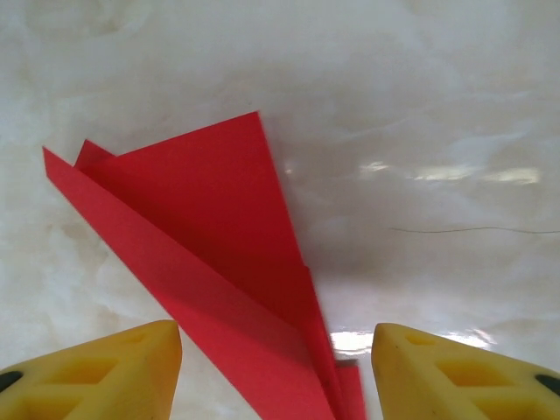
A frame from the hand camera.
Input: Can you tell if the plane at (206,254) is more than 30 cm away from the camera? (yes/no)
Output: No.
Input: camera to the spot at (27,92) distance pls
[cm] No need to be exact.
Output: 13 cm.
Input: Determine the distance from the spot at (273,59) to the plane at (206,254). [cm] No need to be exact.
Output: 7 cm.
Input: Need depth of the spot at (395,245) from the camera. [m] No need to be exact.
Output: 0.12 m.
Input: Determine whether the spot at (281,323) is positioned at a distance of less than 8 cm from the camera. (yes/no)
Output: No.
